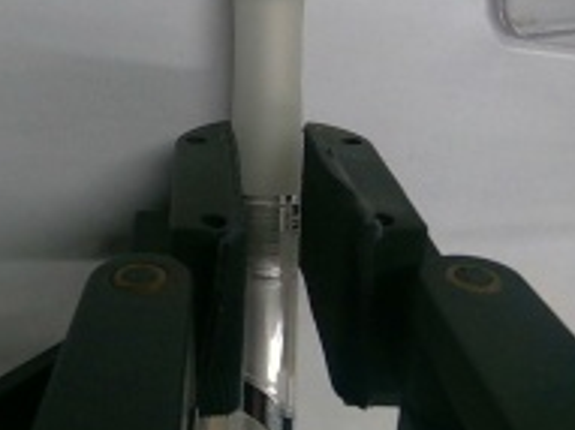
Checking: how far is the surface at (215, 4) from the surface at (19, 311)? Give it in m. Round it.

0.06m.

Distance, the surface at (115, 106) to the surface at (31, 290)? Give it in m. Round it.

0.03m.

how much further back is the surface at (432, 166) compared to the surface at (188, 245)
Give it in m. Round it.

0.06m.

